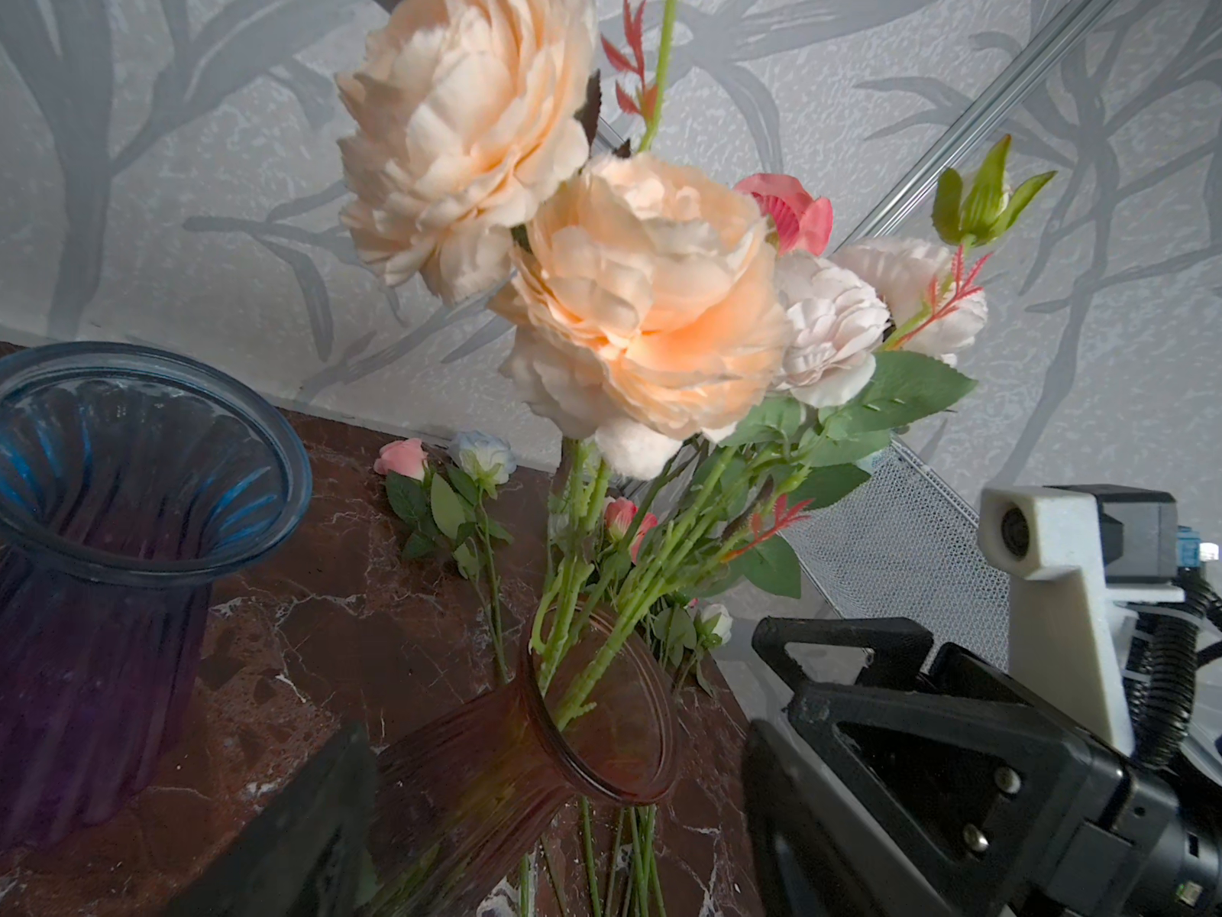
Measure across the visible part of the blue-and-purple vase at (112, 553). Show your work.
Real size ~ 21.8 cm
Edge pixels: (73, 830), (142, 346)
Size in the image = sqrt((142 - 73)**2 + (830 - 346)**2) = 489 px
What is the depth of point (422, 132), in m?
0.10
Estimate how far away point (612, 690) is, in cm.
28.5
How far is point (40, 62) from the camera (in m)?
0.34
